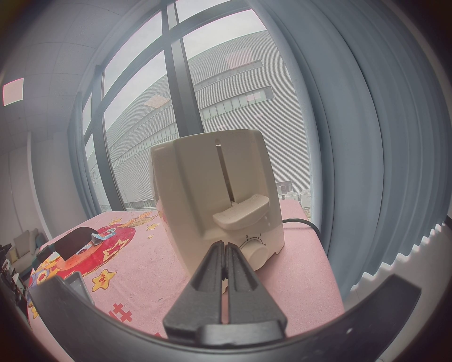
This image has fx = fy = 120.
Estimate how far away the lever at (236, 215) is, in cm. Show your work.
Physical size ≈ 4.6 cm
Endpoints: (216, 223), (269, 203)
Size in the image = √((269 - 216)² + (223 - 203)²) = 57 px
Depth = focal length × physical size / size in the image = 120 × 4.6 / 57 = 9.7 cm
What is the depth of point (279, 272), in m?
0.112
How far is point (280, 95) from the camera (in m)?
0.479
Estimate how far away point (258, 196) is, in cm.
11.3
